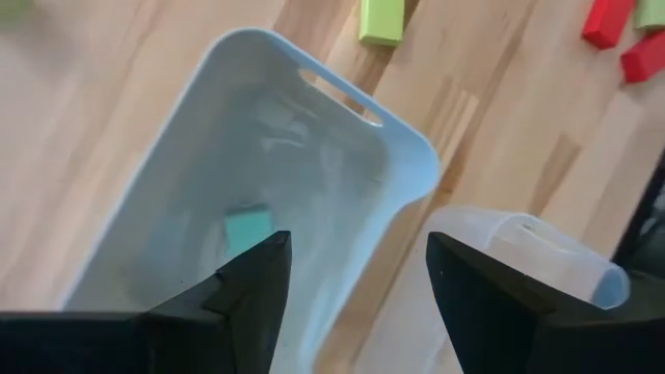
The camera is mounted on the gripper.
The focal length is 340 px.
**Question:** How far into the scene is the yellow-green block located at column 381, row 21, counting from the camera, in metres? A rough figure will do. Format: JSON
**Answer:** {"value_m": 0.24}

**Question:** Say the depth of the spot at pixel column 409, row 168. Give it in metres. A rough figure will do. Format: JSON
**Answer:** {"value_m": 0.21}

**Question:** In three-dimensional space, how far apart are the spot at pixel column 164, row 118 and the yellow-green block located at column 381, row 21, in metres? A rough figure will do. Format: JSON
**Answer:** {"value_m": 0.16}

**Question:** How far into the scene is the spot at pixel column 503, row 138, counting from the camera, in metres? A rough figure will do. Format: JSON
**Answer:** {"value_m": 0.29}

**Question:** For this image, is the camera closer to the spot at pixel column 164, row 118 or not, when compared with the spot at pixel column 547, row 54? Format: JSON
**Answer:** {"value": true}

